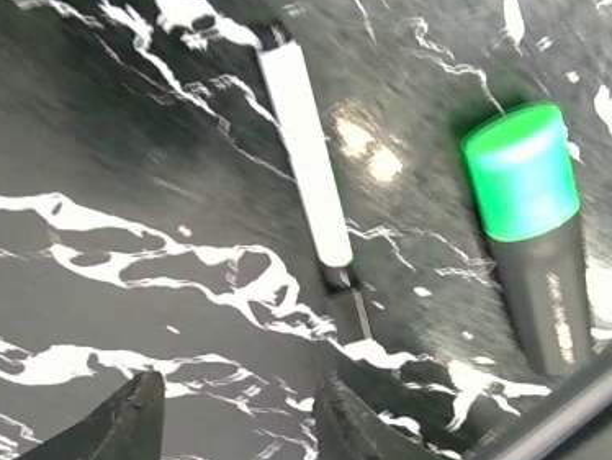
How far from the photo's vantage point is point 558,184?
0.186 meters

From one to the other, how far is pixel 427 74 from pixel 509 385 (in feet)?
0.449

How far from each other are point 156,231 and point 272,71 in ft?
0.197

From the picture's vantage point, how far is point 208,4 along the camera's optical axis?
15.9 centimetres

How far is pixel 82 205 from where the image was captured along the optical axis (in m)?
0.182

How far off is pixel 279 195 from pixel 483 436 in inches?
6.00

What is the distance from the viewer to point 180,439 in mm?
244

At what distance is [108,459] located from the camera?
0.087 meters

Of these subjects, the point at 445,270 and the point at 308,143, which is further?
the point at 445,270

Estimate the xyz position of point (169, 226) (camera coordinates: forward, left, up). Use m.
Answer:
(0.191, 0.041, 0.001)

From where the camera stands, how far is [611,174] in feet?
0.679

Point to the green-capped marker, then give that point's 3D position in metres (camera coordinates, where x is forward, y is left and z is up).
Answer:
[532, 221], at (0.190, -0.065, 0.002)

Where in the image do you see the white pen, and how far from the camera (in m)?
(306, 172), 0.184 m

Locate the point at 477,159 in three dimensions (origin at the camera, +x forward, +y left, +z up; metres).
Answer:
(0.182, -0.046, 0.019)

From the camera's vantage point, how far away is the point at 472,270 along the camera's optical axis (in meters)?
0.220

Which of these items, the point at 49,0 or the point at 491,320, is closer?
the point at 49,0

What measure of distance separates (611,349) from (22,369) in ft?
0.736

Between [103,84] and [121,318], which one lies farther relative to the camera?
[121,318]

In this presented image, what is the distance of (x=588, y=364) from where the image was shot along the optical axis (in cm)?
26.3
